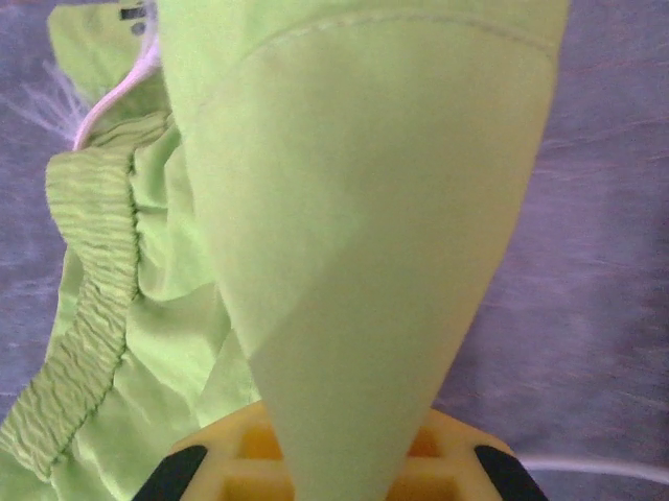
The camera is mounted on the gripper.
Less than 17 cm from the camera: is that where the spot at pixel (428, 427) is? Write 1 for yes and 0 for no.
1

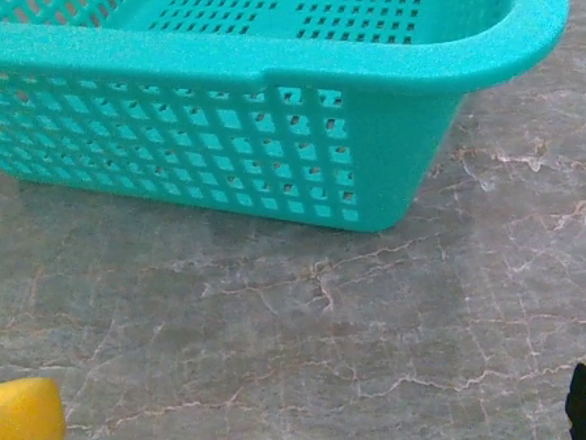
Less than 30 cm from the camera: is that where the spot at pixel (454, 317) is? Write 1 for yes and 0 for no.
1

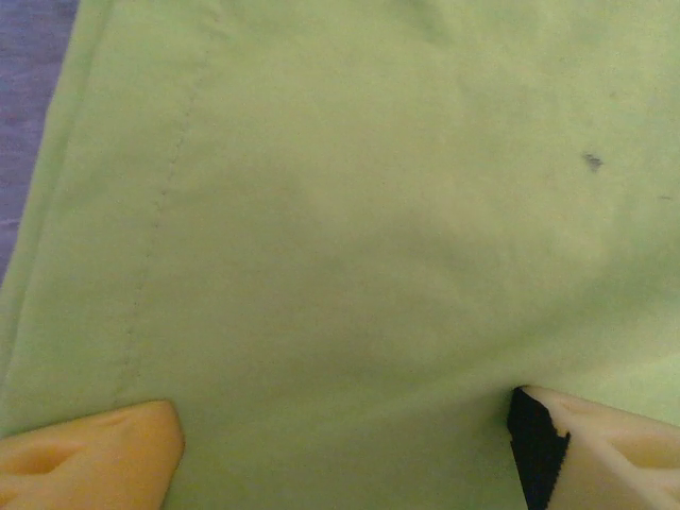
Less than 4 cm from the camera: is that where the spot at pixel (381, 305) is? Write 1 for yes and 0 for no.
0

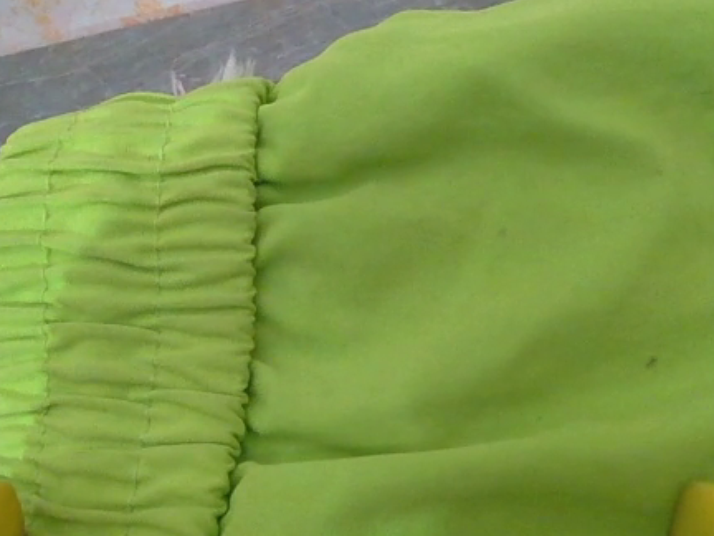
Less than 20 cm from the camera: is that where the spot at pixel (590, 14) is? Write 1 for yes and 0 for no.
1

